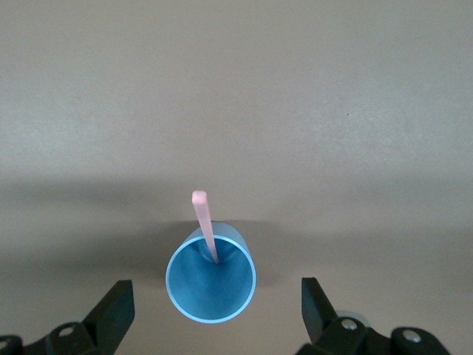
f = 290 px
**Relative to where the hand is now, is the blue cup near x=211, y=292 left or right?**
left

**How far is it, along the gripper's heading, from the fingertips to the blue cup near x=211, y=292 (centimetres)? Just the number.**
12.6

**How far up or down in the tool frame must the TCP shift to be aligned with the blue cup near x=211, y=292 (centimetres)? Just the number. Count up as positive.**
-7.4

